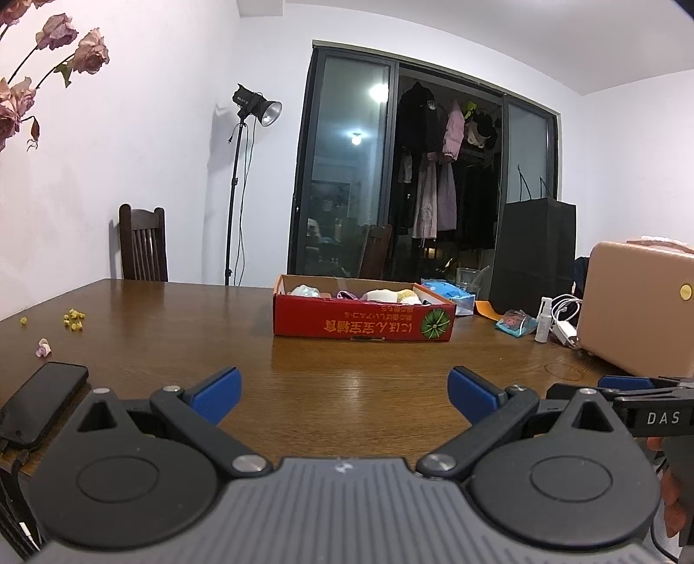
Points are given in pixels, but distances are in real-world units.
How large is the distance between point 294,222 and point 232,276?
0.558 m

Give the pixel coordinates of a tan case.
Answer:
[637,306]

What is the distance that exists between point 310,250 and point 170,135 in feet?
4.333

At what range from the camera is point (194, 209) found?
1768 millimetres

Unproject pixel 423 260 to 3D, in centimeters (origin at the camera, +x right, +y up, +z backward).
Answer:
(94.4, 37.9, -389.9)

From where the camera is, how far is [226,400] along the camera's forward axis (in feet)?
0.404

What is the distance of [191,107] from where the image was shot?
54.09 inches

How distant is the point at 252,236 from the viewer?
81.19 inches

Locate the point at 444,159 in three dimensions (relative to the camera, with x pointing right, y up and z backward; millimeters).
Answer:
(1003, 1338, -3006)

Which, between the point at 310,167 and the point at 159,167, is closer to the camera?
the point at 159,167

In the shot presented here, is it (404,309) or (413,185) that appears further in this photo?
(413,185)

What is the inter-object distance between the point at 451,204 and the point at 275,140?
2.124 meters

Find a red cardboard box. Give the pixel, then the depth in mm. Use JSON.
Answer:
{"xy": [362, 326], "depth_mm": 545}

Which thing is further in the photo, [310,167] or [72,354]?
[310,167]

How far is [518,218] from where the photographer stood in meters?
0.799

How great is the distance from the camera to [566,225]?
26.36 inches

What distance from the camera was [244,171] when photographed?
1.968 m

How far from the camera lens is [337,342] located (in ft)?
1.741

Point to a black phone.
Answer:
(40, 404)

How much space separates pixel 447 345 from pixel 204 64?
186.9 centimetres
